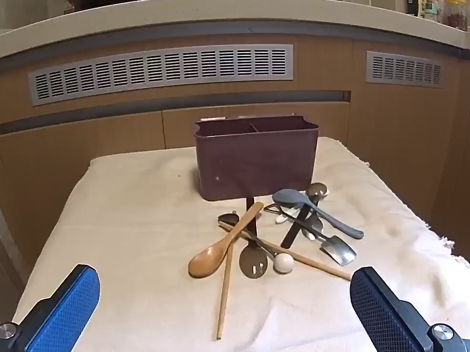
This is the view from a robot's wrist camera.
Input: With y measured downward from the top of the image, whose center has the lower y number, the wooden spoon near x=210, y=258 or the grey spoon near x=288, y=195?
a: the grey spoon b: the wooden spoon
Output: a
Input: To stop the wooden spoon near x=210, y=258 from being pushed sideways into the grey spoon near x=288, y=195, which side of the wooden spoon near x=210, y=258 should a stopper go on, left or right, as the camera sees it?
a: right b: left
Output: a
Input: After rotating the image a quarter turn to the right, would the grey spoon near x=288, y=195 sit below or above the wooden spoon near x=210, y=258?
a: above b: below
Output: b
